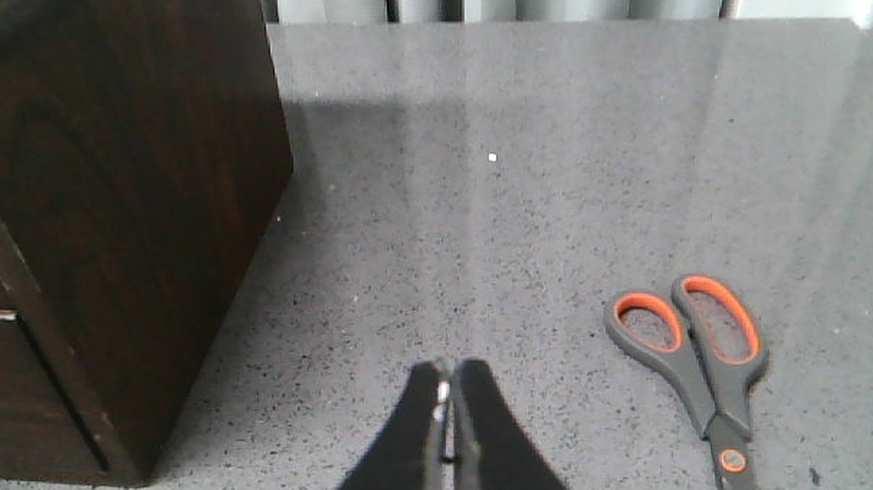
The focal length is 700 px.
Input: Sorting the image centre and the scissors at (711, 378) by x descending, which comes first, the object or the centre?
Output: the object
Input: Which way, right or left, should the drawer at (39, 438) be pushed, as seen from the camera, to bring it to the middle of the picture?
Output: right
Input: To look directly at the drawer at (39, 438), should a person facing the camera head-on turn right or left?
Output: right
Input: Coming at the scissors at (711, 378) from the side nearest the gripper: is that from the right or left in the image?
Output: left
